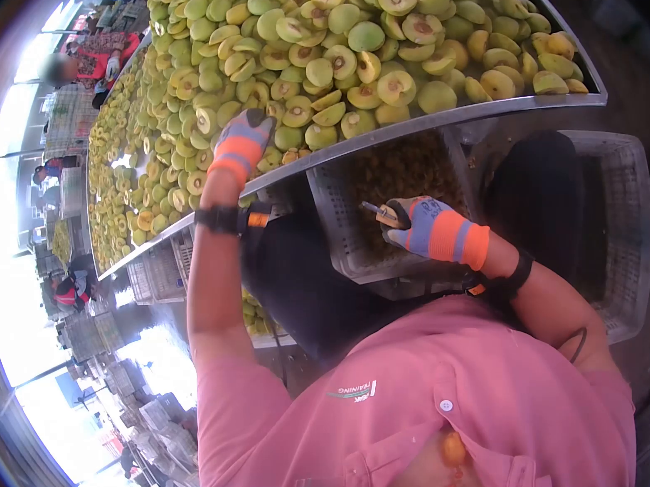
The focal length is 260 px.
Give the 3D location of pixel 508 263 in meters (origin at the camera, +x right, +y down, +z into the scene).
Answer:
(0.207, 0.019, 0.234)

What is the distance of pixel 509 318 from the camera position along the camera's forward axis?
28.5cm

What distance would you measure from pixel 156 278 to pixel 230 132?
1.19 m

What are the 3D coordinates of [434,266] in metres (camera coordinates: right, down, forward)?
(0.247, 0.051, 0.541)

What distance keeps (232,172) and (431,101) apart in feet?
0.98

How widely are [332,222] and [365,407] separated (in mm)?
488

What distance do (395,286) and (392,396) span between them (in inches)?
26.61

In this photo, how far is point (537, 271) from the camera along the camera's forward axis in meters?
0.23

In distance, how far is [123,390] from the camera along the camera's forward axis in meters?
3.11

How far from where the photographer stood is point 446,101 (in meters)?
0.31

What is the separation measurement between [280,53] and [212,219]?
0.34 m

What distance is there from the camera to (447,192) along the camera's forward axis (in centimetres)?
69.2

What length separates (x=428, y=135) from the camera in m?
0.66

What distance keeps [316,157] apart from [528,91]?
378 millimetres

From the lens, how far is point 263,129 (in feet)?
1.10

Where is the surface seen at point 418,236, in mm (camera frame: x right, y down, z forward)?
(113, -10, 296)

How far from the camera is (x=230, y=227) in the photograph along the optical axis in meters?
0.32

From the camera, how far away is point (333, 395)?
0.22m
